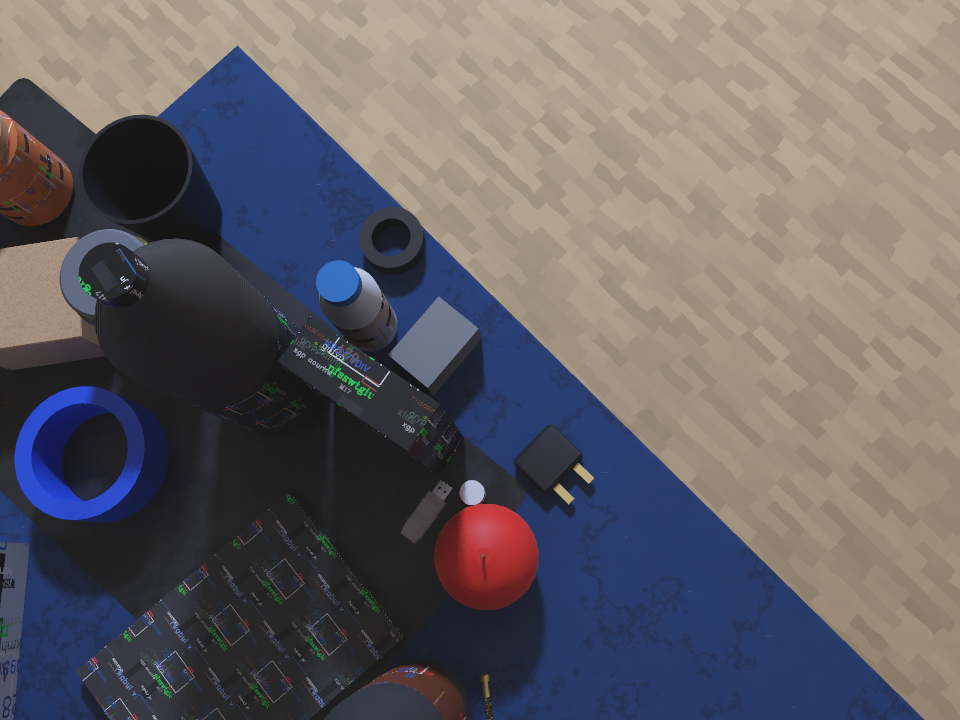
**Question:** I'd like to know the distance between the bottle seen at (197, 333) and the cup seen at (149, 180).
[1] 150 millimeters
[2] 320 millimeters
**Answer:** 2

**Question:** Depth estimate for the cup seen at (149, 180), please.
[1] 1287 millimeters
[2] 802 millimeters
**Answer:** 2

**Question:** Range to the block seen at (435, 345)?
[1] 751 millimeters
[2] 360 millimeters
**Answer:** 1

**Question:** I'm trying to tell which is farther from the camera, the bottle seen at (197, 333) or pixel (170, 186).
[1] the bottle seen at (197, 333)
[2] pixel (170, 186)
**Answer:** 2

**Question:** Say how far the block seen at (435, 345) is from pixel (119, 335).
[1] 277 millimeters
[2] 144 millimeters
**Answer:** 1

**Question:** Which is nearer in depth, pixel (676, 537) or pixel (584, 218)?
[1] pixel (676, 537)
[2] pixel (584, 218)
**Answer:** 1

